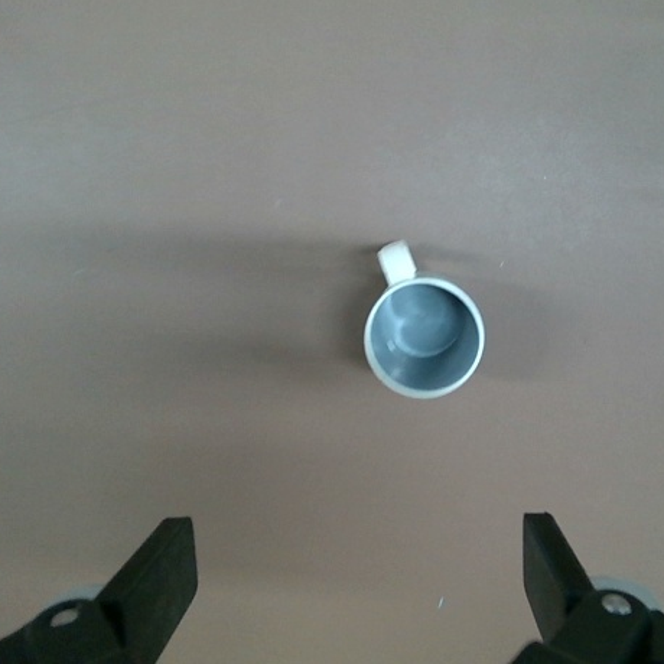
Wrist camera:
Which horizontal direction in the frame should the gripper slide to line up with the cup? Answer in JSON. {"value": "right"}
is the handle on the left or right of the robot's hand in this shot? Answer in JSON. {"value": "right"}
